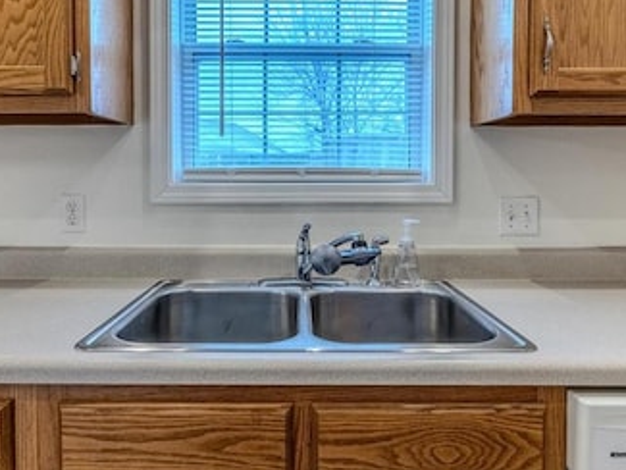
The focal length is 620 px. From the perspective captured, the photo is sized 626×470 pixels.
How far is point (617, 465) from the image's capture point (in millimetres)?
1070

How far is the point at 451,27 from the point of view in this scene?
1.78 metres

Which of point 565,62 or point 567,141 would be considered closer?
point 565,62

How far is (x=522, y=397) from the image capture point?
111cm

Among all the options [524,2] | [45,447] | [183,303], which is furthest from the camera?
[183,303]

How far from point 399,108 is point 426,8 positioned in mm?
308

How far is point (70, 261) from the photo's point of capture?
1772 millimetres

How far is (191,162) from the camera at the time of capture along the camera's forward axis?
72.6 inches

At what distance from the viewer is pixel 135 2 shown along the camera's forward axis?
174 centimetres

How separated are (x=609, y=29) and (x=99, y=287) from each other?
4.68ft

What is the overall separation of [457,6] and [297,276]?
0.91 meters

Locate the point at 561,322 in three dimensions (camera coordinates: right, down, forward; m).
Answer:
(0.52, 0.18, 1.33)

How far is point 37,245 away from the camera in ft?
5.90

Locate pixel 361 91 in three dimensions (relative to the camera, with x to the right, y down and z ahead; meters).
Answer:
(0.15, -0.44, 1.86)

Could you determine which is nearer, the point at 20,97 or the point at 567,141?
the point at 20,97

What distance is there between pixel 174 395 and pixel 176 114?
97 cm

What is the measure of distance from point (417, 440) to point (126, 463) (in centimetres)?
51

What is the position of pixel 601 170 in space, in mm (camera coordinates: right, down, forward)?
(851, -194, 1833)

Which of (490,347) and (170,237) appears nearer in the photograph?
(490,347)

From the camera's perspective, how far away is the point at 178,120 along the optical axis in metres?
1.82

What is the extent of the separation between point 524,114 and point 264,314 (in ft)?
2.79

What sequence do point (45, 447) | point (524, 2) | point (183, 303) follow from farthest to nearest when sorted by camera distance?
point (183, 303) → point (524, 2) → point (45, 447)

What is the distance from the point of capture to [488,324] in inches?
52.7
